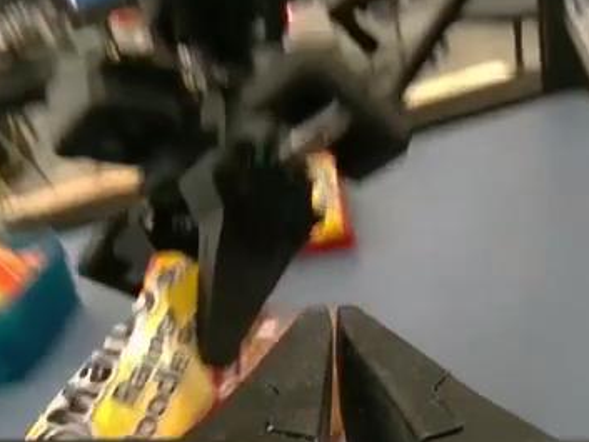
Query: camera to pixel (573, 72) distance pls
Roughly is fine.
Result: approx. 60 centimeters
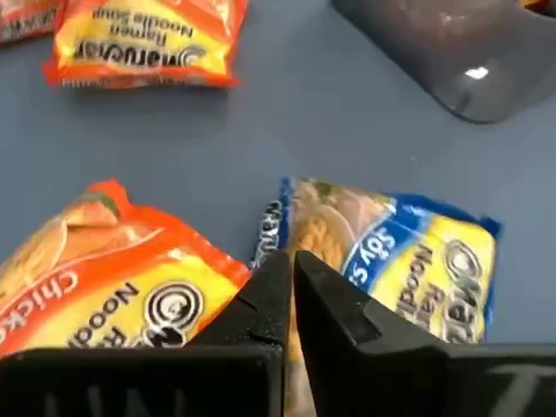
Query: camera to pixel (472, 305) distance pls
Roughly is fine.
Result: approx. 16 centimeters
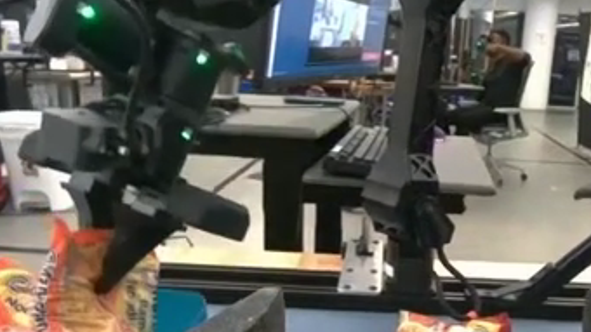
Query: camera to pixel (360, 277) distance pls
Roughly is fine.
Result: approx. 68 centimeters
